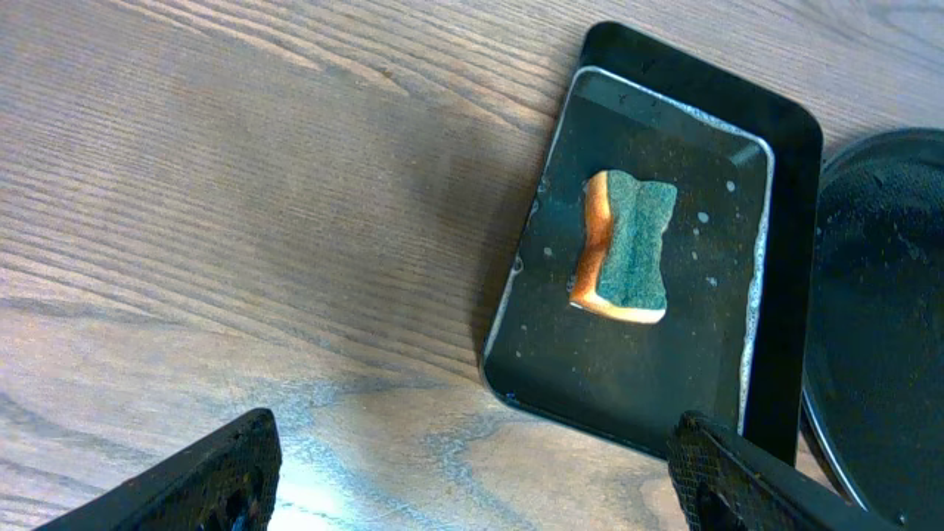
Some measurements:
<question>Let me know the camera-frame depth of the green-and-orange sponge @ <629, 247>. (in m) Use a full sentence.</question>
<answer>Looking through the camera, the green-and-orange sponge @ <629, 247> is about 0.293 m away.</answer>
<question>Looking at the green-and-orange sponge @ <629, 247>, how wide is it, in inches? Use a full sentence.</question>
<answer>From the image, the width of the green-and-orange sponge @ <629, 247> is estimated at 1.8 in.</answer>
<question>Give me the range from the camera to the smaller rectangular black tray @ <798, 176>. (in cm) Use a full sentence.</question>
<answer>From the viewpoint of this photo, the smaller rectangular black tray @ <798, 176> is 33.9 cm away.</answer>
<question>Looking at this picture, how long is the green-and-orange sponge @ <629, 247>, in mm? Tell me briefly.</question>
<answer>Tip to tip, the green-and-orange sponge @ <629, 247> measures about 91 mm.</answer>
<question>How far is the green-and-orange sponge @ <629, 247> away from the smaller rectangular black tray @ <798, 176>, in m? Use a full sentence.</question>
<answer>The distance of the green-and-orange sponge @ <629, 247> from the smaller rectangular black tray @ <798, 176> is about 0.154 m.</answer>
